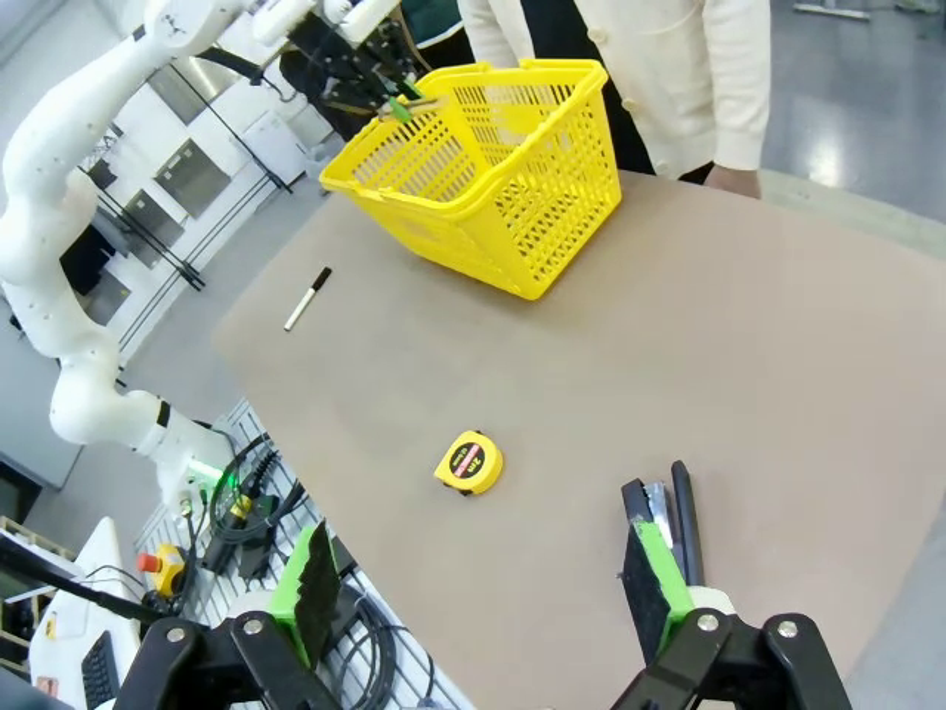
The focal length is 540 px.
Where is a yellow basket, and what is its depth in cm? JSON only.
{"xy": [497, 184], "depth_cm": 47.0}
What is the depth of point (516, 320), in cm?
62.5
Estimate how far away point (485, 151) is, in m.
0.796
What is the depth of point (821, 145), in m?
1.621
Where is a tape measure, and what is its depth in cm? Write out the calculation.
Location: (470, 466)
Endpoints: (457, 488), (488, 439)
Size in pixels = √((488 - 457)² + (488 - 439)²) = 58 px
True size ≈ 5.6 cm
Depth = focal length × true size / size in pixels = 540 × 5.6 / 58 = 52.1 cm
